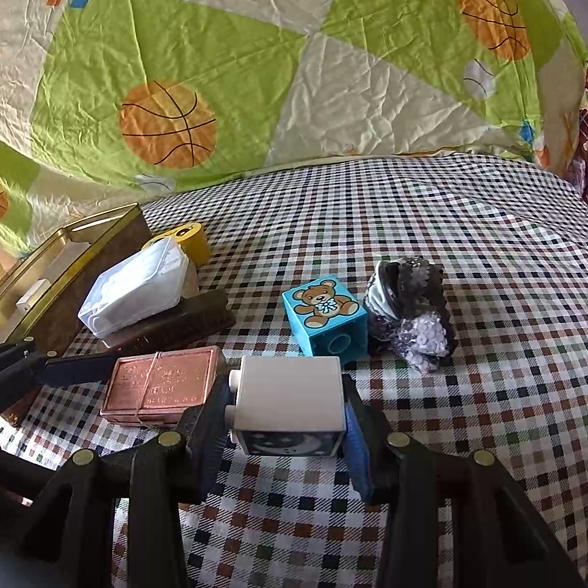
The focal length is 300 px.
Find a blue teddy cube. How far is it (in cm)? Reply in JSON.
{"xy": [327, 320], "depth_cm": 13.9}
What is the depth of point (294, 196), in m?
0.345
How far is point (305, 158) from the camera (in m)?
0.409
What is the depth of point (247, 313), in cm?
20.3
